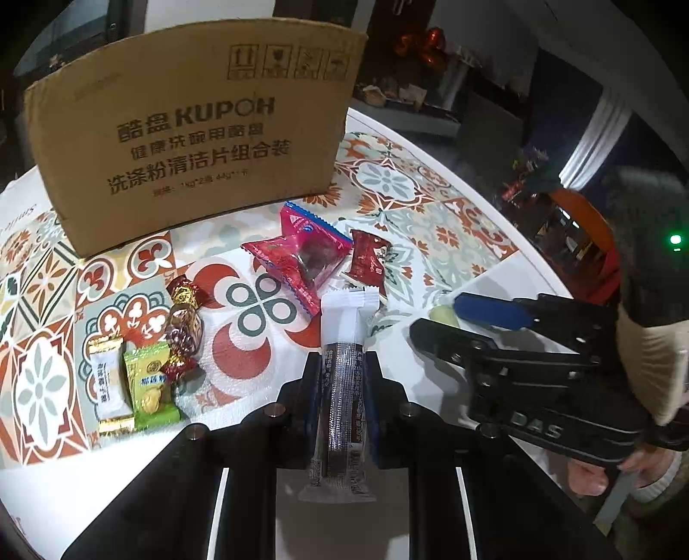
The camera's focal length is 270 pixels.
the green packet at (149, 388) or the pink bag at (297, 259) nearer to camera
green packet
Is the camera closer to the dark red packet at (366, 263) than to the red-and-gold wrapped candy at (183, 332)? Reply YES or NO.
NO
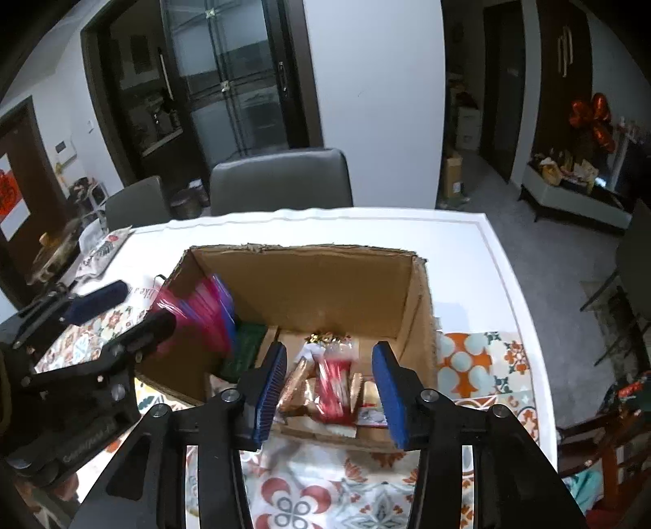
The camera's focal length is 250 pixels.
the spot at (361, 239) or the spot at (298, 124) nearer to camera
spot at (361, 239)
Is the camera closer to the spot at (237, 92) than to the red packet at (336, 385)? Reply YES or NO.
NO
